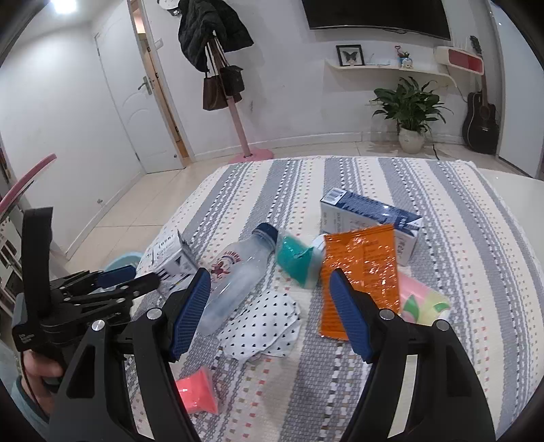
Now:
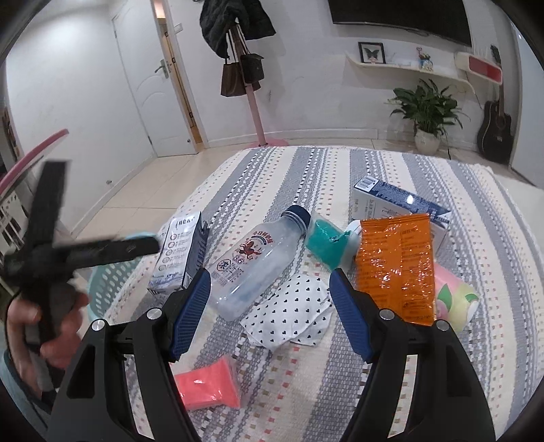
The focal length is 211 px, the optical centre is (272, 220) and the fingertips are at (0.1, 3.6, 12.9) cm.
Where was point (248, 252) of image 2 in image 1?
[218, 272]
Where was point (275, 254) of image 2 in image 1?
[247, 271]
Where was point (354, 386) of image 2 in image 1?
[323, 394]
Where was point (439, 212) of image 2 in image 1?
[409, 219]
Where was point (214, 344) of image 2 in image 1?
[195, 357]
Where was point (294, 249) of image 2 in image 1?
[265, 265]
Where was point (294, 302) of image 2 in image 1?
[263, 317]
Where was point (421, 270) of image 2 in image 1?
[384, 282]
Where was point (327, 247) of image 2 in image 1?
[292, 263]
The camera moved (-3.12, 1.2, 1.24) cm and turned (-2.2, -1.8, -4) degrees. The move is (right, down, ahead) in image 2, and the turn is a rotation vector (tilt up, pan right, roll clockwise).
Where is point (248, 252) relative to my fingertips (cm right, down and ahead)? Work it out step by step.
In image 1: (218, 272)
Lens distortion: too large to triangulate
Depth by eye ≈ 21.8 cm
Right of the camera = (x − centre x) × depth ÷ focal length = (248 − 272) × 21.8 ÷ 211 = -2.5 cm
Down from the camera = (y − centre y) × depth ÷ focal length = (252 − 220) × 21.8 ÷ 211 = 3.3 cm
From the fingertips = (right, down, depth) − fingertips = (-2.5, 3.3, 21.8) − (0.1, 3.6, 12.9) = (-2.6, -0.3, 8.9) cm
Between the fingers? no
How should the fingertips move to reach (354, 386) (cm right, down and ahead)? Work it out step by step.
In image 1: (323, 394)
Lens distortion: too large to triangulate
Depth by eye ≈ 13.2 cm
Right of the camera ≈ 7.2 cm
Down from the camera ≈ 14.6 cm
From the fingertips = (right, down, depth) − fingertips = (7.2, 14.6, 13.2) − (0.1, 3.6, 12.9) = (7.1, 11.0, 0.3) cm
Between the fingers? no
